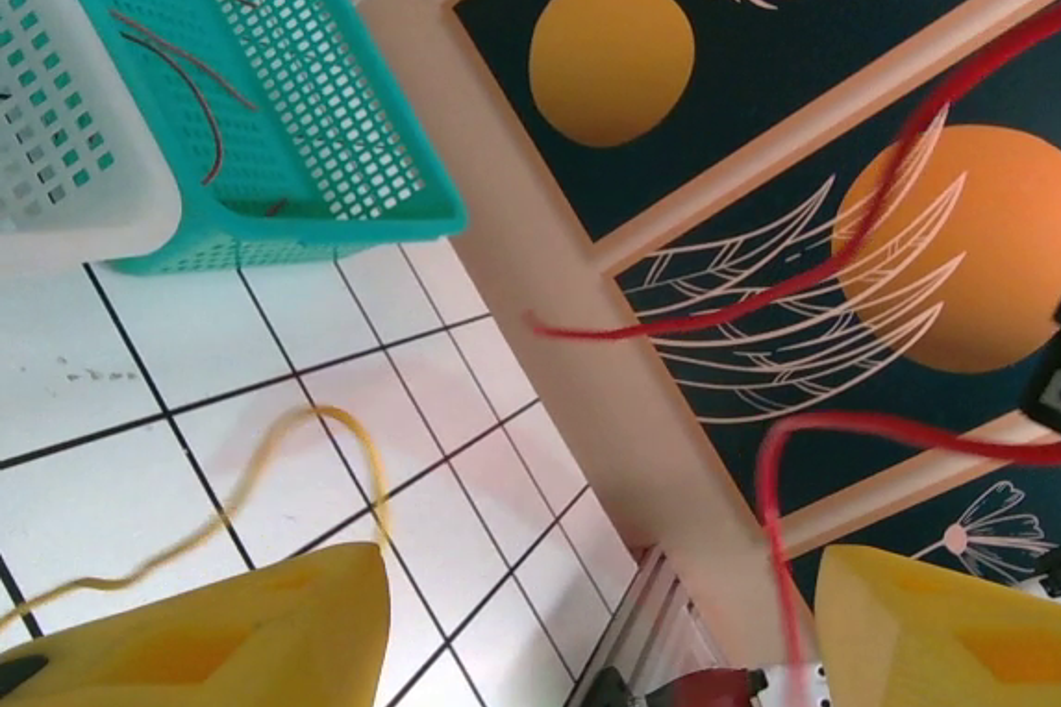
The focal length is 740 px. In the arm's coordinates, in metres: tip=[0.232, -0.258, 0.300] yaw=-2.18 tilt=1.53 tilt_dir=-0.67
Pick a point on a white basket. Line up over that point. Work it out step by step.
White basket: at (87, 189)
Where the gripper would land: below the picture
Gap right in the picture ≈ -0.103 m
Gap up in the picture ≈ 0.239 m
Picture right, in the arm's axes = (cos(yaw), sin(yaw)) = (cos(-2.18), sin(-2.18)) = (-0.572, -0.820)
Picture up, in the arm's axes = (-sin(yaw), cos(yaw)) = (0.820, -0.572)
Move = gap right × picture right + gap up × picture up = -0.103 × (-0.572, -0.820) + 0.239 × (0.820, -0.572) = (0.255, -0.052) m
Target = tip + move = (0.232, -0.258) + (0.255, -0.052) = (0.487, -0.310) m
Length of the move = √(0.255² + (-0.052)²) = 0.260 m
Already lined up (within 0.02 m)? 0.260 ≥ 0.02, so no
